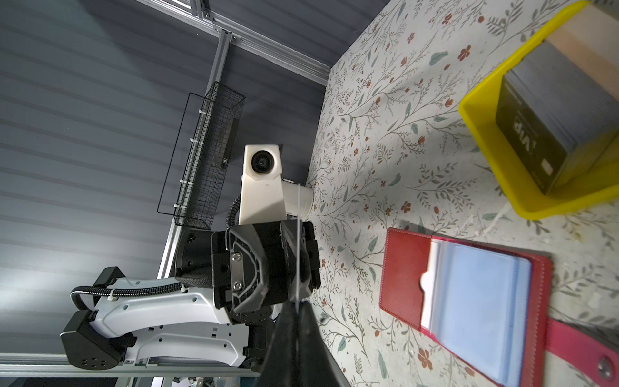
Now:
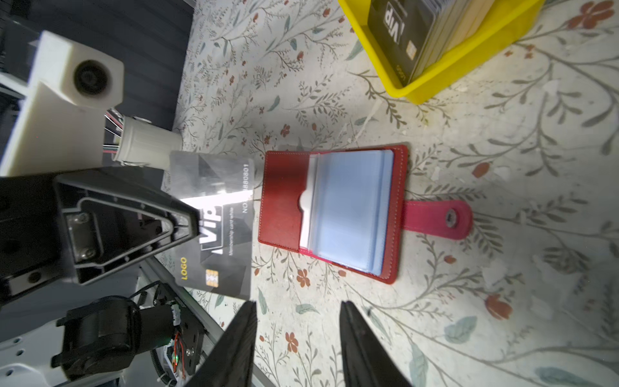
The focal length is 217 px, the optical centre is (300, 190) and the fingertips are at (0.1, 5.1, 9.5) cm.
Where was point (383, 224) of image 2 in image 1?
[519, 338]
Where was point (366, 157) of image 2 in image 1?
[495, 260]
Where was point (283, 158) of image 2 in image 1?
[404, 237]
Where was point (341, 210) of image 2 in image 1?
[468, 307]
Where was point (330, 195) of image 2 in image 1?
[455, 287]
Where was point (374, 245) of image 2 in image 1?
[508, 357]
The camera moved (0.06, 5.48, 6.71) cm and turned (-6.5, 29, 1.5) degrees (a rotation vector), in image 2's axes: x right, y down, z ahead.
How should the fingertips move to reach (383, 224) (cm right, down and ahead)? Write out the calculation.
Same point in image 1: (519, 338)
Lens distortion: small, but non-square pixels can throw off triangulation
Depth by eye ≈ 17.4 cm
Right of the camera = (x - centre x) · depth / focal length = (383 - 300) · 17.4 / 217 = 6.7 cm
Down from the camera = (y - centre y) · depth / focal length = (224 - 190) · 17.4 / 217 = 2.7 cm
Offset = (right, down, depth) - fingertips = (6.7, 2.7, 17.4) - (0.1, 5.1, 9.5) = (6.6, -2.4, 7.9) cm
Between the fingers? no
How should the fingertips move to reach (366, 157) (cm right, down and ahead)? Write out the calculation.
Same point in image 1: (495, 260)
Lens distortion: small, but non-square pixels can throw off triangulation
Depth by eye ≈ 19.0 cm
Right of the camera ≈ 5.8 cm
Down from the camera ≈ -2.6 cm
Offset = (right, down, depth) - fingertips = (5.8, -2.6, 19.0) - (0.1, 5.1, 9.5) = (5.7, -7.7, 9.5) cm
Between the fingers? no
